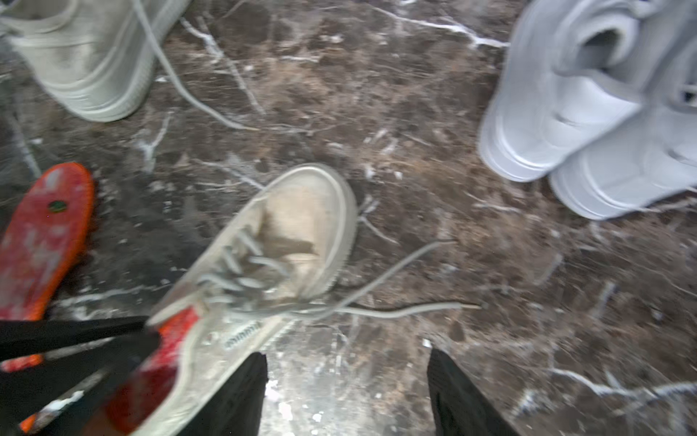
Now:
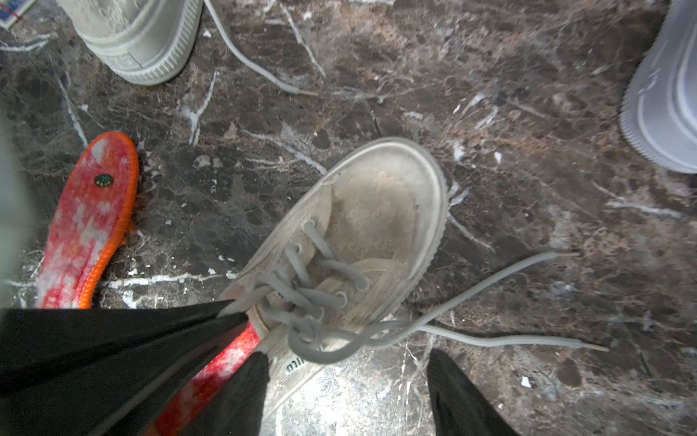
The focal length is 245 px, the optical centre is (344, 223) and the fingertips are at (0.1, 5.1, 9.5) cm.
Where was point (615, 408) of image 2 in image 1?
[488, 354]
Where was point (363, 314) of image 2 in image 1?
[290, 296]
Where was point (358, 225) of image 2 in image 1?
[284, 230]
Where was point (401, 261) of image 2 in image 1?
[317, 253]
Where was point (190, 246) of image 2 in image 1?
[144, 261]
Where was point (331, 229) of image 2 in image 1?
[263, 234]
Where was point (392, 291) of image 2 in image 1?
[312, 278]
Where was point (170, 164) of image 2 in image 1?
[125, 189]
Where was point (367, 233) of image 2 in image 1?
[291, 235]
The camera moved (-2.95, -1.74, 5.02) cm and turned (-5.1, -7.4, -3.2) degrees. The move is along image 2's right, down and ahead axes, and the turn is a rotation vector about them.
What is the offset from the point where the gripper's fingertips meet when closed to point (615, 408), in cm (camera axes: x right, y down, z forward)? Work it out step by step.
In image 1: (488, 354)
Lens distortion: small
Without the rotation = (488, 354) rotated by (5.1, 7.4, 3.2) degrees = (519, 346)
Disparity in x = 519 - 615 = -96 px
Pixels from centre = 519 - 344 = 175 px
Depth = (focal length * move right - pixels from centre * move ahead) / disparity = (245 * (-2.95) - 175 * 5.02) / (-96) = (-722.75 - 878.5) / (-96) = -1601.25 / (-96) = 16.7 cm
Right of the camera ~ 18.6 cm
Down from the camera ~ 11.8 cm
Offset = (right, down, depth) - fingertips = (18.6, 11.8, 16.7) - (0.1, 5.1, 9.5) = (18.5, 6.7, 7.2) cm
Between the fingers? no
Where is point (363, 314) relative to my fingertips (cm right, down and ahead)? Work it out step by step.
In image 1: (290, 296)
Lens distortion: small
Without the rotation = (290, 296) rotated by (5.1, 7.4, 3.2) degrees = (320, 269)
Disparity in y = 269 - 314 = -45 px
Pixels from centre = 269 - 223 = 46 px
Depth = (focal length * move down - pixels from centre * move ahead) / disparity = (245 * (-1.74) - 46 * 5.02) / (-45) = (-426.3 - 230.92) / (-45) = -657.22 / (-45) = 14.6 cm
Right of the camera ~ 1.1 cm
Down from the camera ~ 5.0 cm
Offset = (right, down, depth) - fingertips = (1.1, 5.0, 14.6) - (0.1, 5.1, 9.5) = (1.0, -0.1, 5.1) cm
Between the fingers? no
